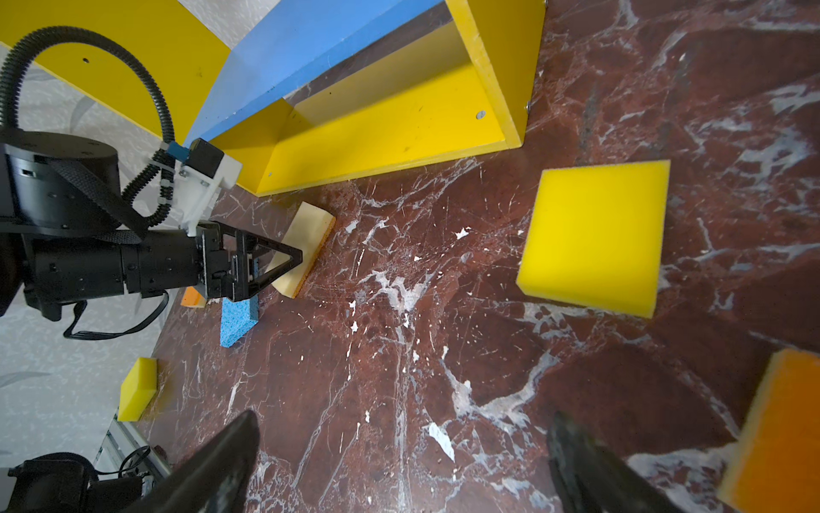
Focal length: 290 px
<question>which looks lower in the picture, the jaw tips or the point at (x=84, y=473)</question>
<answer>the point at (x=84, y=473)</answer>
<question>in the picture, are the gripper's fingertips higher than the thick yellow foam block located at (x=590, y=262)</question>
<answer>no</answer>
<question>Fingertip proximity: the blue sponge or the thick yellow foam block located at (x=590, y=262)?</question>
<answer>the thick yellow foam block</answer>
